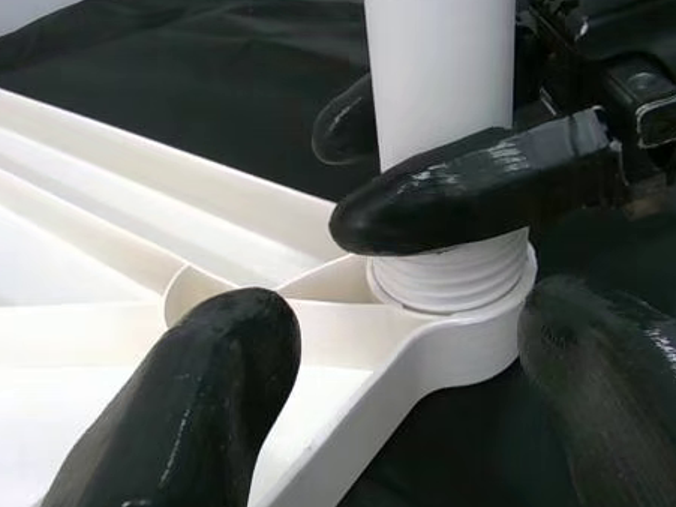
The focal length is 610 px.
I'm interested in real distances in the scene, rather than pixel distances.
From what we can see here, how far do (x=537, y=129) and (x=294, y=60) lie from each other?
303mm

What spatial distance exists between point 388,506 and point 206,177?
0.519 feet

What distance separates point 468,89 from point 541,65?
0.120 feet

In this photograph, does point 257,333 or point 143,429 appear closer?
point 143,429

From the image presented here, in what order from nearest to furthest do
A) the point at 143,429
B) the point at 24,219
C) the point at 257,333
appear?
the point at 143,429, the point at 257,333, the point at 24,219

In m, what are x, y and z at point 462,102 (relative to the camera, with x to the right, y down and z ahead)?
(0.033, -0.040, 0.161)

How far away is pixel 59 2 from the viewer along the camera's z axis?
1.805 ft

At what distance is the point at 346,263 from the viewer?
0.690ft

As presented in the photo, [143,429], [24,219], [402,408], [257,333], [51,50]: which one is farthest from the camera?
[51,50]

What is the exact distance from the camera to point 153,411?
6.3 cm

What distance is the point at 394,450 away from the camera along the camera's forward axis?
200 millimetres

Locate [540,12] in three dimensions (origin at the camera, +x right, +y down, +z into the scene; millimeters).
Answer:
(58, -69, 173)

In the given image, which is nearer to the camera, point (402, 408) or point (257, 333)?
point (257, 333)

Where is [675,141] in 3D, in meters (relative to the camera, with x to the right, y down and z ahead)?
(0.084, -0.028, 0.150)

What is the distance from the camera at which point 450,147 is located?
158 millimetres

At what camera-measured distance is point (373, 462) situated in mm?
198

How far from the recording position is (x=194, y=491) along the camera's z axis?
0.192 ft

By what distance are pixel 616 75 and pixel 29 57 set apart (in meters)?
0.474

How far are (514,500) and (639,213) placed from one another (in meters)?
0.092

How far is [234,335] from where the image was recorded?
79 mm

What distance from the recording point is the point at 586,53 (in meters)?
0.154

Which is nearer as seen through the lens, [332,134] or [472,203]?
[472,203]

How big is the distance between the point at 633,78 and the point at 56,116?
0.963 feet
